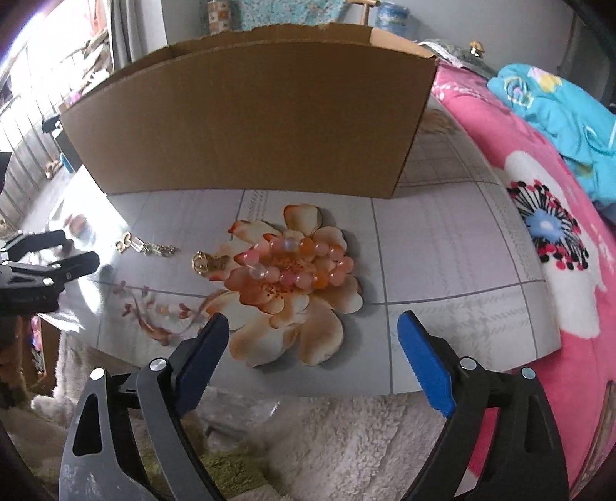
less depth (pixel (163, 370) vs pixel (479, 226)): pixel (163, 370)
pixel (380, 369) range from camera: 0.131 metres
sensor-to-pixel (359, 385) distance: 0.126 metres
